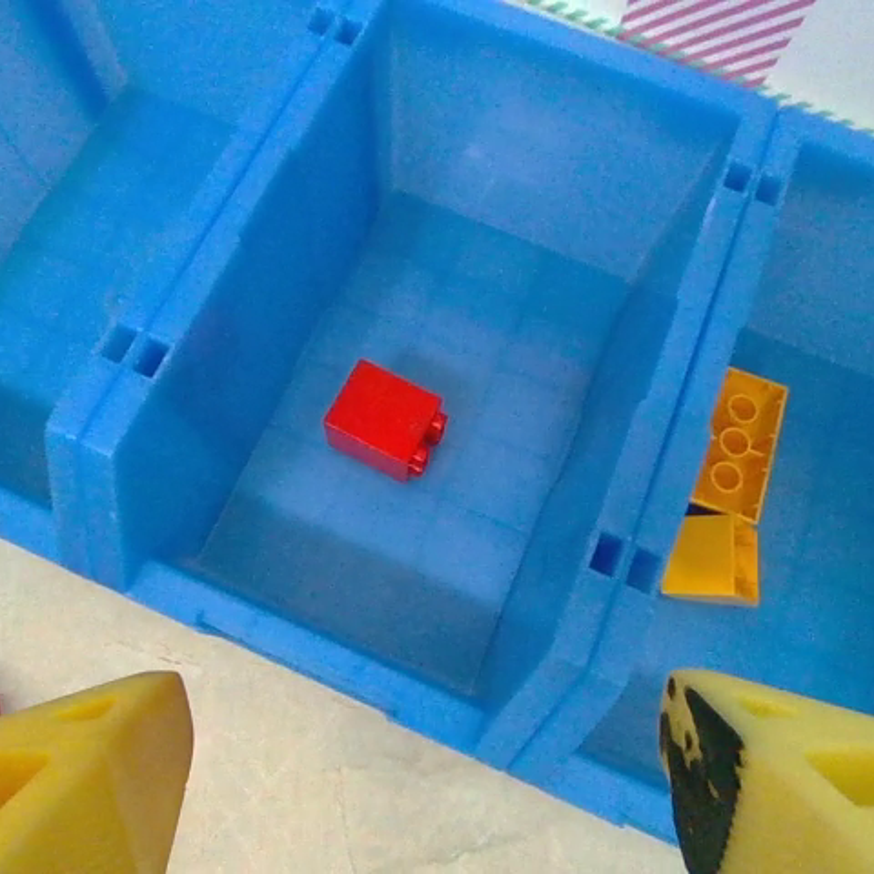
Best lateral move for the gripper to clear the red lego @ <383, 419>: right.
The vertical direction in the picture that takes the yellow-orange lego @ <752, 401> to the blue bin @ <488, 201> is up.
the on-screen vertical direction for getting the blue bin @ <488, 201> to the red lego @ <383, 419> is down
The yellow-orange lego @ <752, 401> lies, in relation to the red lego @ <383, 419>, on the right side of it in the image.
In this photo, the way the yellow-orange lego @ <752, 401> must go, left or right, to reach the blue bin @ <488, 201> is left.
